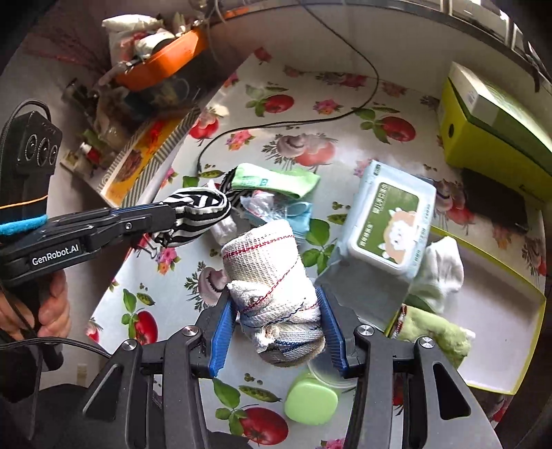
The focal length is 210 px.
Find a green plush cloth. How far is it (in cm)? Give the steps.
Position in the image: (296, 183)
Endpoints: (234, 174), (314, 186)
Size in the image = √((314 − 234)² + (186 − 174)²) = 81 px
Real size ≈ 11.2 cm
Distance = focal length × real size ÷ size in the image = 210 × 11.2 ÷ 81 = 29.0 cm
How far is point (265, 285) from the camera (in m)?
0.098
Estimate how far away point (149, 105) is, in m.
0.499
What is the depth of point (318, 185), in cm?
29.4
